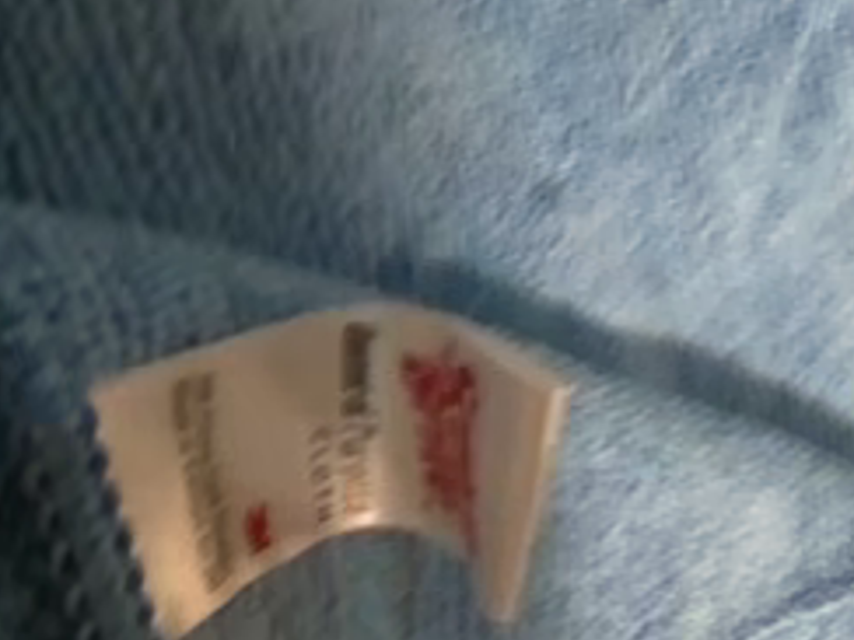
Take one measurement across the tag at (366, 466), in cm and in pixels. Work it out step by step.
True size ≈ 3.1 cm
Edge pixels: (117, 480), (554, 457)
Size in pixels = √((554 − 117)² + (480 − 457)²) = 438 px
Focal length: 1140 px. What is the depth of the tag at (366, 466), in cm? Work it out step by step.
Distance = focal length × true size / size in pixels = 1140 × 3.1 / 438 = 8.1 cm
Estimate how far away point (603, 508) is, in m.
0.11
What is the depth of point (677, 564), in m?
0.11
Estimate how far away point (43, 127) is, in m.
0.08
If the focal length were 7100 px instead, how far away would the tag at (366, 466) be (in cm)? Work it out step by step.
Distance = focal length × true size / size in pixels = 7100 × 3.1 / 438 = 50.3 cm
